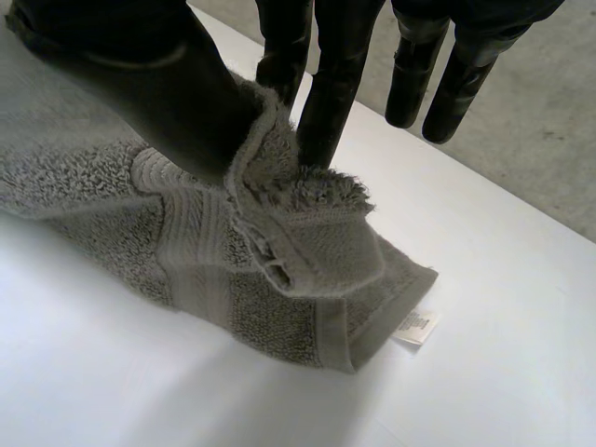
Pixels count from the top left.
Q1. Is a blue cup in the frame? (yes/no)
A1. no

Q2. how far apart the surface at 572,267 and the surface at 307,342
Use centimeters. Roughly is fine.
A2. Approximately 44 cm.

